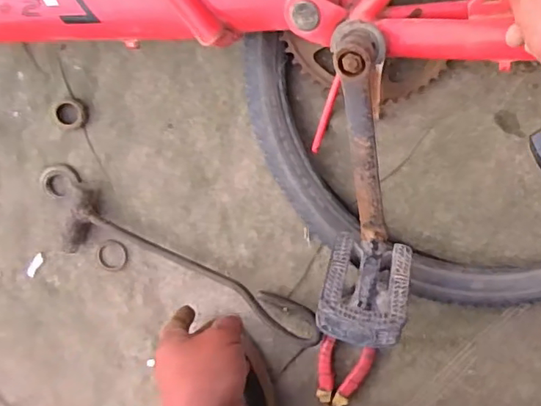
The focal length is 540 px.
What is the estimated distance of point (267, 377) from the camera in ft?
2.00

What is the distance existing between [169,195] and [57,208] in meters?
0.12

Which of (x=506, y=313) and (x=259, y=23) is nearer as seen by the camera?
(x=259, y=23)

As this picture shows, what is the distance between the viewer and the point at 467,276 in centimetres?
51.3

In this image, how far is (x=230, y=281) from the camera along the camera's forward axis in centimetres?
61.0

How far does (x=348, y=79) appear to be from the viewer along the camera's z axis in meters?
0.41

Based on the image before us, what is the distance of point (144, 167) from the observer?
61.5 cm

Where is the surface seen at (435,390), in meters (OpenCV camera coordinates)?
(0.181, 0.205, 0.578)

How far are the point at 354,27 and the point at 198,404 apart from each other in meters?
0.30

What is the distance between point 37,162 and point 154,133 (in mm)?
132

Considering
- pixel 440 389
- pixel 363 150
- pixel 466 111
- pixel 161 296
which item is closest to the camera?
pixel 363 150

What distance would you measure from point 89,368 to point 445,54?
52.3 cm

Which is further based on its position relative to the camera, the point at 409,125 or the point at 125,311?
the point at 125,311

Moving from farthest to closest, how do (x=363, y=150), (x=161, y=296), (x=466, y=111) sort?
(x=161, y=296)
(x=466, y=111)
(x=363, y=150)

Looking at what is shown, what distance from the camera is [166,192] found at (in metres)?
0.61

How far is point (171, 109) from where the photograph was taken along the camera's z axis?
23.55 inches

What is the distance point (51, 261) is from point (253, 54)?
0.33 metres

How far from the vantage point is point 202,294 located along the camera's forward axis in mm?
624

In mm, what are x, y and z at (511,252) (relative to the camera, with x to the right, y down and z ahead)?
(248, 52, 529)

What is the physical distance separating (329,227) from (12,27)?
328 millimetres

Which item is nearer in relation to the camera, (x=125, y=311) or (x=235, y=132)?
(x=235, y=132)

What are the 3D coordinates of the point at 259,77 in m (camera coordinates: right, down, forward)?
(-0.008, -0.120, 0.529)

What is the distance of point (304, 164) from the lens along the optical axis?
0.54m
